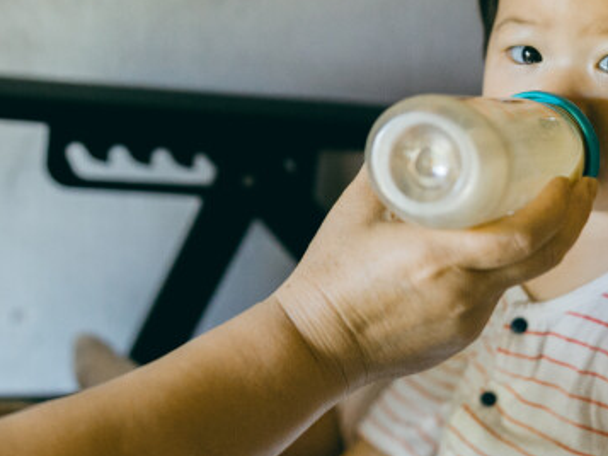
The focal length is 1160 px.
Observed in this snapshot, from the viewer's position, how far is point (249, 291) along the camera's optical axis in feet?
4.42

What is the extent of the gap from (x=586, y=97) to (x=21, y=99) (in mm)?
494

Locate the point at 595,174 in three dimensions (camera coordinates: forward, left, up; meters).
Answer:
(0.76, -0.19, 0.04)

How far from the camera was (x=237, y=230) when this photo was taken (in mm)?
1148

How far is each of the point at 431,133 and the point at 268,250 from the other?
737 mm

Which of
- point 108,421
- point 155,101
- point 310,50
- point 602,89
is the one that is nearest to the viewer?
point 108,421

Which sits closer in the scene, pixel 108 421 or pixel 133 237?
pixel 108 421

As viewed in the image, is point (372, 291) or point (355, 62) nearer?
point (372, 291)

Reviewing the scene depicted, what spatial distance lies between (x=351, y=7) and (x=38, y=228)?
428 mm

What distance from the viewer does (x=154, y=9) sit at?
118 centimetres

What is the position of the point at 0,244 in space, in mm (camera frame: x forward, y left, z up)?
(1305, 343, -18)

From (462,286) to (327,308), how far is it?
74 mm

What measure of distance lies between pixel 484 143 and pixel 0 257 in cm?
85

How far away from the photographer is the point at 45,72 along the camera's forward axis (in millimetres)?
1200

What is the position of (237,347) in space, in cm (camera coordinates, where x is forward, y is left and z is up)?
(63, 4, -6)

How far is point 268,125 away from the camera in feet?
3.49

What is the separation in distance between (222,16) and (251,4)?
0.03 m

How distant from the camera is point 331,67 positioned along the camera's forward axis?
4.07 ft

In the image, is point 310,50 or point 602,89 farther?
point 310,50

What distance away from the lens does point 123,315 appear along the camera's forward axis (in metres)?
1.36

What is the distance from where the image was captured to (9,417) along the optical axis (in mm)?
583

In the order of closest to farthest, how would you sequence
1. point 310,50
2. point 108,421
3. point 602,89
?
point 108,421
point 602,89
point 310,50

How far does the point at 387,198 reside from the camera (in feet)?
2.00
